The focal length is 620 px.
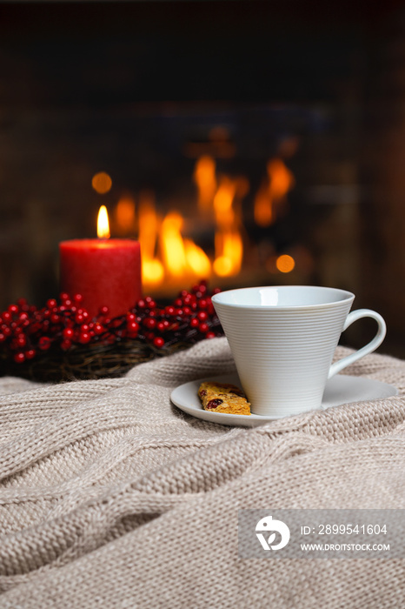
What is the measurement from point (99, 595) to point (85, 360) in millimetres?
330

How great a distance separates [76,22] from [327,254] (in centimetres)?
94

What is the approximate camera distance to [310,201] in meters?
1.80

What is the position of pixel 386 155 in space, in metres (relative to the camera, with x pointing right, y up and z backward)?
(0.51, 0.42, -1.72)

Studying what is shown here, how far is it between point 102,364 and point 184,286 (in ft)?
3.76

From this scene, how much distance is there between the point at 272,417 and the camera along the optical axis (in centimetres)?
50

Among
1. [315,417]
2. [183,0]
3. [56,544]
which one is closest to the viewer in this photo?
[56,544]

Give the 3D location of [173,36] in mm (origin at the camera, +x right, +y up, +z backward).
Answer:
(-79, 722, -1666)

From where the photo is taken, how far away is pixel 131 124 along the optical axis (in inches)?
68.2

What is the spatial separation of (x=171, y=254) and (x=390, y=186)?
0.65 meters

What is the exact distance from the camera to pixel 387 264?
1.75 metres

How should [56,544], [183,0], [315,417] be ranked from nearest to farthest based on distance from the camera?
1. [56,544]
2. [315,417]
3. [183,0]

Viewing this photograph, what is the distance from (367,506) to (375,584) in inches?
1.9

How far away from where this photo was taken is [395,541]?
0.38m

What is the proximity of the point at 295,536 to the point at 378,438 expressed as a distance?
0.39ft

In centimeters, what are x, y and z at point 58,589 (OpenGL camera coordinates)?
(-8, -16, -35)

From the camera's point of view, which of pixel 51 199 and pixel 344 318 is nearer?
pixel 344 318

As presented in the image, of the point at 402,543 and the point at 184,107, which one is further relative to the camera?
the point at 184,107

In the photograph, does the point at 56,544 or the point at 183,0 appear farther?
the point at 183,0

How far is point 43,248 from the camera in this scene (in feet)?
5.83

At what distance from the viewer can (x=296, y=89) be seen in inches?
67.9

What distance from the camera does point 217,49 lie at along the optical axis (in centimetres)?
168

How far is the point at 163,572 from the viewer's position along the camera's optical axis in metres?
0.36
